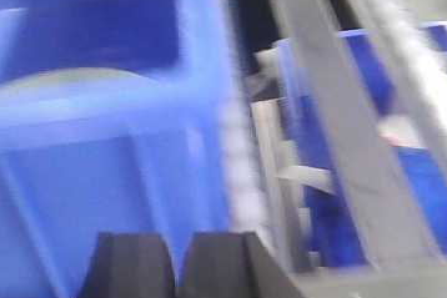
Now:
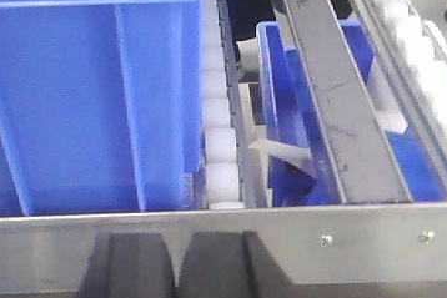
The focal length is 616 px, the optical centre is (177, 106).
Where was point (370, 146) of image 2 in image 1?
[392, 203]
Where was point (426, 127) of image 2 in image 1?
out of view
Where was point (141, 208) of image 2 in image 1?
hidden
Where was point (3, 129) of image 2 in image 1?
[34, 237]
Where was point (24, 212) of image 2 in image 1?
out of view
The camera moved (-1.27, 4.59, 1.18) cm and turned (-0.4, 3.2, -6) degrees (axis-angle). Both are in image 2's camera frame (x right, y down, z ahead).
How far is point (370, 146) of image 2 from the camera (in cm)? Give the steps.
Same point in image 1: (392, 203)
Lens distortion: small
Corrected for the turn = (392, 203) rotated by (0.4, -3.2, 6) degrees = (343, 217)
Shift in y = 217 − 146 = 71 px
Pixels from centre = 217 − 106 = 111 px
Depth = (focal length × move down − pixels from centre × move ahead) ÷ shift = (616 × 4.59 − 111 × 1.18) ÷ 71 = (2827.44 − 130.98) ÷ 71 = 2696.46 ÷ 71 = 38.0 cm
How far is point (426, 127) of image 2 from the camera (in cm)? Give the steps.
Same point in image 1: out of view, so can't triangulate
Depth by eye ≈ 43.5 cm
